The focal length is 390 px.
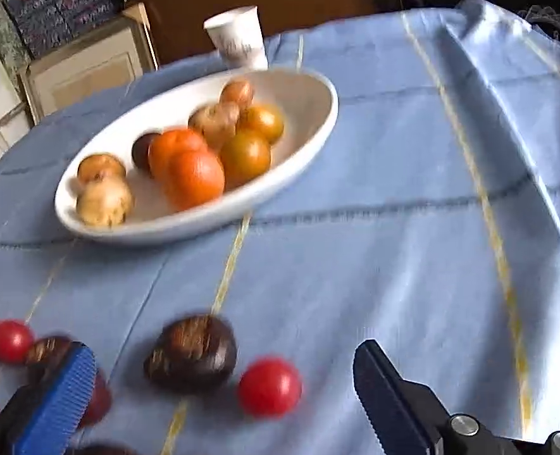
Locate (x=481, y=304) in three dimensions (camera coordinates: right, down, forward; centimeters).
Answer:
(10.0, 3.6, 17.0)

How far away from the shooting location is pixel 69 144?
50.2 cm

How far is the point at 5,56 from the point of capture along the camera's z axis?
49.89 inches

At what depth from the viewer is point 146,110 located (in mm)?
399

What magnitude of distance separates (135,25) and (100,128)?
917 mm

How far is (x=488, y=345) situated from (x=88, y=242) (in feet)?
0.957

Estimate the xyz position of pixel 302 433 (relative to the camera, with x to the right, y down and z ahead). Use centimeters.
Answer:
(1.2, 8.6, 14.8)

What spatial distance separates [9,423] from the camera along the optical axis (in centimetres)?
6.2

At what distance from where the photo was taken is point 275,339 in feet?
0.616

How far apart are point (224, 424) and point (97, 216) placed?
0.178m

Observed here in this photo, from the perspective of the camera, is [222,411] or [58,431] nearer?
[58,431]

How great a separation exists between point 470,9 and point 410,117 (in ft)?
1.102

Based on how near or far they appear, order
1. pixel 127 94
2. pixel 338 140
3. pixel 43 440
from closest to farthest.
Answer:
1. pixel 43 440
2. pixel 338 140
3. pixel 127 94

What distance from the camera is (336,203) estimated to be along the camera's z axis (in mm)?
252

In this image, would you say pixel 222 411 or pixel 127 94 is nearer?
pixel 222 411

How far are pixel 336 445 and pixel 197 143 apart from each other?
22.6 centimetres

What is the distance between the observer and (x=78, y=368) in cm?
9.2

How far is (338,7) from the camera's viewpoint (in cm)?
111.5

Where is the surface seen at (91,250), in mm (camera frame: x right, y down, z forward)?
(-149, 17, 284)

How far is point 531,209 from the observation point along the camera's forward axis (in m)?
0.192

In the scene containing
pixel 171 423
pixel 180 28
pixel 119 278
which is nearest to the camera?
pixel 171 423

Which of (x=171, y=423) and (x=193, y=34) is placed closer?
(x=171, y=423)

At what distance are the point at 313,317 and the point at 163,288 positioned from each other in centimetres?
9.9
